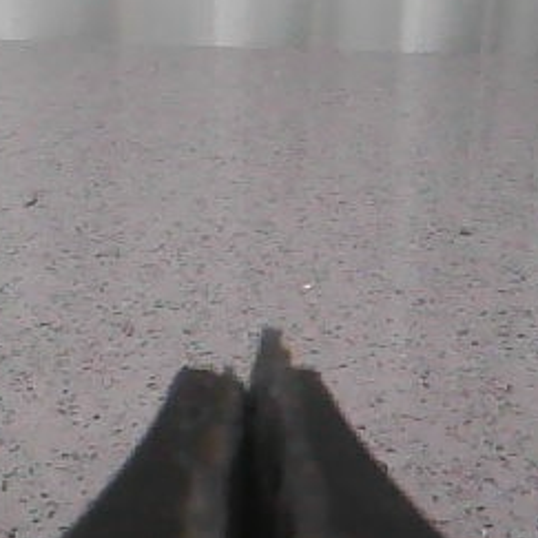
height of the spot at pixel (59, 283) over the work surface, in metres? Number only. 0.000
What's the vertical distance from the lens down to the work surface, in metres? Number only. 0.165
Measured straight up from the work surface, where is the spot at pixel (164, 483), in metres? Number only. 0.111
